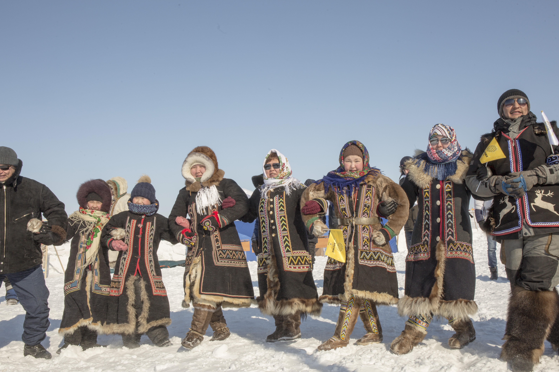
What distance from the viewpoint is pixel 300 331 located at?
445 cm

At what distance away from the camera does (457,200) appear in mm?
3793

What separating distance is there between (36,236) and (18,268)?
336mm

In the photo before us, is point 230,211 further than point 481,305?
No

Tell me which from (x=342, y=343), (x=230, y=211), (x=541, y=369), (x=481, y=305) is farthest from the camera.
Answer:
(x=481, y=305)

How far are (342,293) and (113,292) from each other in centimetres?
238

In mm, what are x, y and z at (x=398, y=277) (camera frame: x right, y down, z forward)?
(2316, 1787, 8422)

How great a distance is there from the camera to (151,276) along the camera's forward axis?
4543mm

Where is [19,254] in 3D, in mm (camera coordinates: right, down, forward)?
(-2574, 680, 4301)

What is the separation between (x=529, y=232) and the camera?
3264 mm

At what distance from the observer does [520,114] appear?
3.69 m

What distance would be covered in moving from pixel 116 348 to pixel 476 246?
40.3 ft

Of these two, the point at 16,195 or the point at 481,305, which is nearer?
the point at 16,195

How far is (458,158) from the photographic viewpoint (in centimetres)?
390

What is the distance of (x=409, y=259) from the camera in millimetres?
3930

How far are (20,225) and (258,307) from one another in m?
2.59

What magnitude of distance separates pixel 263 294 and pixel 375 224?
4.61 feet

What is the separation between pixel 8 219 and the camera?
4.34 metres

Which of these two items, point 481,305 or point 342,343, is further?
point 481,305

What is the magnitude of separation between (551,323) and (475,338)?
859 mm

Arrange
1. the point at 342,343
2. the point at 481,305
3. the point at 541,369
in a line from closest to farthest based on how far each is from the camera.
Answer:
1. the point at 541,369
2. the point at 342,343
3. the point at 481,305

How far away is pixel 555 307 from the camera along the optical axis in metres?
3.15

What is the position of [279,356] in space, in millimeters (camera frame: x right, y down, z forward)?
(-1, 1464, 3723)
